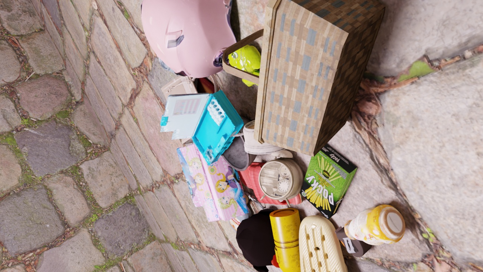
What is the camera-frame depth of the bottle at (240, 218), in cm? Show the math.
Edges: (248, 198), (232, 227)
Actual span parallel to the image plane: about 10.0 cm
Span in the image = sqrt((248 - 232)^2 + (227 - 198)^2) = 33 px
Focal length: about 350 px
Depth = focal length * actual span / span in the image = 350 * 10.0 / 33 = 106.1 cm
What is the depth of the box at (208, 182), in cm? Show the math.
Edges: (193, 143), (219, 220)
Actual span parallel to the image plane: about 22.0 cm
Span in the image = sqrt((219 - 193)^2 + (220 - 143)^2) = 81 px
Depth = focal length * actual span / span in the image = 350 * 22.0 / 81 = 95.1 cm
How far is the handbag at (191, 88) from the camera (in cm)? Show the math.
Edges: (168, 82), (191, 142)
Actual span parallel to the image plane: about 16.9 cm
Span in the image = sqrt((191 - 168)^2 + (142 - 82)^2) = 64 px
Depth = focal length * actual span / span in the image = 350 * 16.9 / 64 = 92.4 cm
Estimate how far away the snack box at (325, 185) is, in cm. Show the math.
Edges: (340, 153), (313, 205)
Actual span parallel to the image plane: about 11.4 cm
Span in the image = sqrt((340 - 313)^2 + (205 - 153)^2) = 59 px
Depth = focal length * actual span / span in the image = 350 * 11.4 / 59 = 67.6 cm
